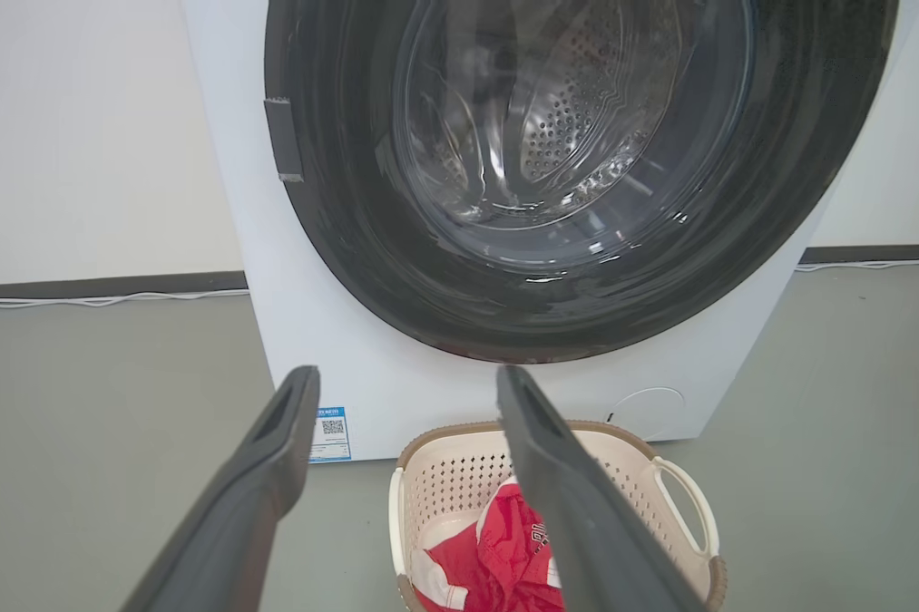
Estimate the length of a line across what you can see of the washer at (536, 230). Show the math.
Physical span: about 59.1 cm
Endpoints: (238, 230), (812, 230)
Span in the image = 812 - 238 = 574 px
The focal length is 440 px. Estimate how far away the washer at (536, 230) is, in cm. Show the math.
Distance = focal length * physical span / span in the image = 440 * 59.1 / 574 = 45.3 cm
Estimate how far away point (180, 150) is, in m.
0.914
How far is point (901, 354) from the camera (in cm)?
82.0
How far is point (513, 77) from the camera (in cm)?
41.3
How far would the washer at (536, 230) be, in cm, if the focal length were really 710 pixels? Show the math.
Distance = focal length * physical span / span in the image = 710 * 59.1 / 574 = 73.1 cm
